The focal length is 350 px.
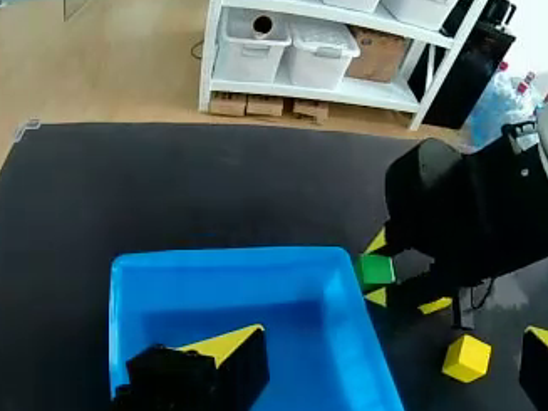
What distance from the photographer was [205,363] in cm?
7.9

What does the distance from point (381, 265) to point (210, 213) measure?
170 millimetres

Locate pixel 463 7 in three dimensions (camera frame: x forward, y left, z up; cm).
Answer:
(127.3, -80.0, 93.8)

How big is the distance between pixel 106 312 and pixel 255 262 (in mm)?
145

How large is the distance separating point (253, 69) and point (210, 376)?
59.78 inches

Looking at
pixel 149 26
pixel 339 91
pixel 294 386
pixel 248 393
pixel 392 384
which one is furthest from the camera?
pixel 149 26

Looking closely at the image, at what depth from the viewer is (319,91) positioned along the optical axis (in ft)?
5.087

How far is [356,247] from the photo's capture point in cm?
34.3

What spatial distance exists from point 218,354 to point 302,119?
162.5 centimetres

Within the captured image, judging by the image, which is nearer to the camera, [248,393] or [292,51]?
[248,393]

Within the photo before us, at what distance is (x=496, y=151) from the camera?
0.184 m

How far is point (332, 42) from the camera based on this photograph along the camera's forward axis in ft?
4.630

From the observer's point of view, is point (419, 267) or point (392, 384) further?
point (419, 267)

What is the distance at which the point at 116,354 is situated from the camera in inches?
7.40

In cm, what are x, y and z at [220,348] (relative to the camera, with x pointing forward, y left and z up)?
(9.4, 1.7, -3.9)

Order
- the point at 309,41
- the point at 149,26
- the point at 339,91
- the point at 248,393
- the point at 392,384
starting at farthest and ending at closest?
the point at 149,26 > the point at 339,91 > the point at 309,41 > the point at 392,384 > the point at 248,393

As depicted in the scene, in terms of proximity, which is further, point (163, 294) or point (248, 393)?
point (163, 294)

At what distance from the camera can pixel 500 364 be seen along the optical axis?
26.7 centimetres

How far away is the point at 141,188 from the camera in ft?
1.156

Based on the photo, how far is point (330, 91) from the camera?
61.39 inches

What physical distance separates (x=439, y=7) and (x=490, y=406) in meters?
1.501

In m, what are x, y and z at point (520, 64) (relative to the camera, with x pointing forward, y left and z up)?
(2.017, -1.764, 1.101)

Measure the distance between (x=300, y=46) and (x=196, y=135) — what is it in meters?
1.142
